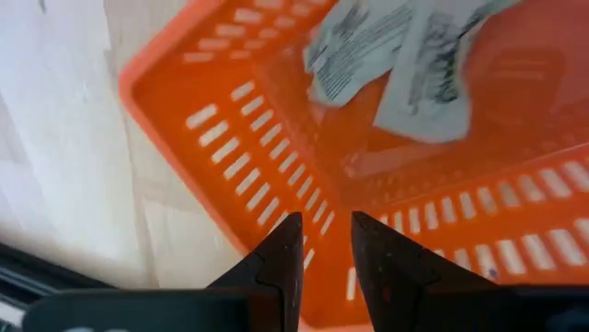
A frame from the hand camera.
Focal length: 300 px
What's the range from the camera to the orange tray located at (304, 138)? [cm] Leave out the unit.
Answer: 13.3
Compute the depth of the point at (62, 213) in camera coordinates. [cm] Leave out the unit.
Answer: 23.7
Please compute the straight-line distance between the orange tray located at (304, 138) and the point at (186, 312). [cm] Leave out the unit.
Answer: 10.4
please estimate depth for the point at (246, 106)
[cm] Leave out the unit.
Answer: 11.8
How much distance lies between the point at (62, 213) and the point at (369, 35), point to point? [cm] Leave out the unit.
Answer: 26.5
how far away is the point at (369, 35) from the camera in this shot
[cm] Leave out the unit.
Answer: 10.6
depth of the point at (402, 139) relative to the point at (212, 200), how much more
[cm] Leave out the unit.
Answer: 2.1
